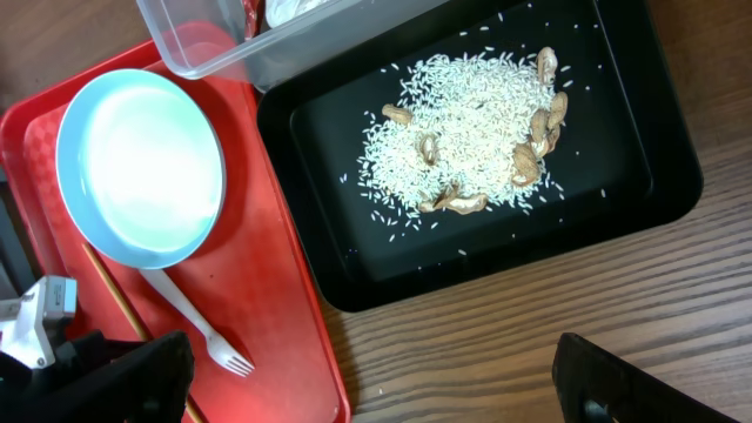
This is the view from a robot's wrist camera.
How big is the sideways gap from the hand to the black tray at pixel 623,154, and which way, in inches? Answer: right: 7.1 in
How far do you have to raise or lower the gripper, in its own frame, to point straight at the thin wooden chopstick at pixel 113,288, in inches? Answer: down: 6.5 in
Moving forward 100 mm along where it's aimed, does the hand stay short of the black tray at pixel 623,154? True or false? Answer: true
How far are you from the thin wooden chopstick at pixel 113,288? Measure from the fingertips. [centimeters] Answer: approx. 40.6 cm
